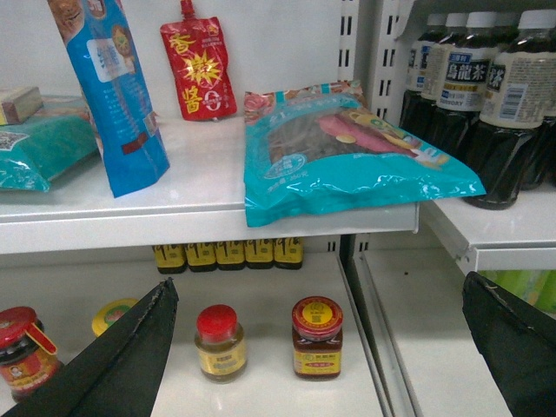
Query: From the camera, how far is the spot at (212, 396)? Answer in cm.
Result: Around 48.9 cm
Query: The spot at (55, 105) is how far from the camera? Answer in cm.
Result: Around 45.1 cm
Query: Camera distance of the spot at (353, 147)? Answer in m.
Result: Around 0.335 m
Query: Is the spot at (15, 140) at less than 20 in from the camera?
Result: Yep
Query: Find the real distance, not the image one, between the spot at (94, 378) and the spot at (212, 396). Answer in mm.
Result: Around 483 mm
